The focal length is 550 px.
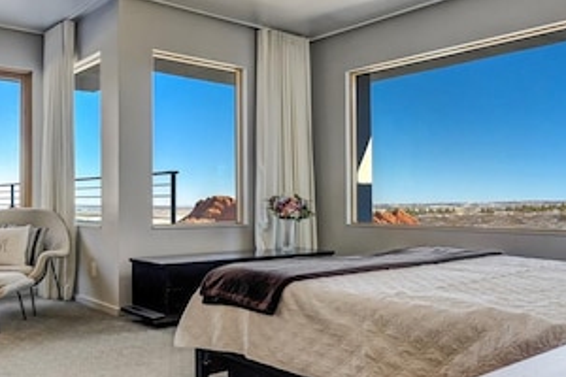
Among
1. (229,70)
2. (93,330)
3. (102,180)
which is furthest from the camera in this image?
(229,70)

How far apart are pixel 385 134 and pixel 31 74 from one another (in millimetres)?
3684

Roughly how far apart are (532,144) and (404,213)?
124cm

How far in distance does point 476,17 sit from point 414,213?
1764mm

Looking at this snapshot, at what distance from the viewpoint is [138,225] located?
181 inches

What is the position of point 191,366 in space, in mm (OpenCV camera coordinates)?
(-545, 1043, 3149)

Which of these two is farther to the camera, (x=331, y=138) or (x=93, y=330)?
(x=331, y=138)

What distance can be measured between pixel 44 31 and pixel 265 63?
7.54ft

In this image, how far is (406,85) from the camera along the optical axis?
560 centimetres

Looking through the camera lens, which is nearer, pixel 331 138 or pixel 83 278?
pixel 83 278

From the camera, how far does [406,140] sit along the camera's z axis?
559cm

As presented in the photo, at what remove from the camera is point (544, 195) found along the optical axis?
4.66 metres

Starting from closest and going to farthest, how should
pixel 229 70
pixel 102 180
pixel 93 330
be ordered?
pixel 93 330
pixel 102 180
pixel 229 70

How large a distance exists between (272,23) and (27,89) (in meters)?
2.63

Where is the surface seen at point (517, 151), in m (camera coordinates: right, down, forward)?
(1.87, -0.29, 4.91)

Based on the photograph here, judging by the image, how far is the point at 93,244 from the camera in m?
4.81

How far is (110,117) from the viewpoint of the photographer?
181 inches

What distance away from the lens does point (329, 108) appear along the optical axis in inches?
235

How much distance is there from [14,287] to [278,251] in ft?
8.46

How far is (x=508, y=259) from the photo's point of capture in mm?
3574

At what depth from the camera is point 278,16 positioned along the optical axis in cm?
537

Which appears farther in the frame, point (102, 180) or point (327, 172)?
point (327, 172)

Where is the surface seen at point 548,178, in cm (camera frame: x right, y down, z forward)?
(200, -7, 468)
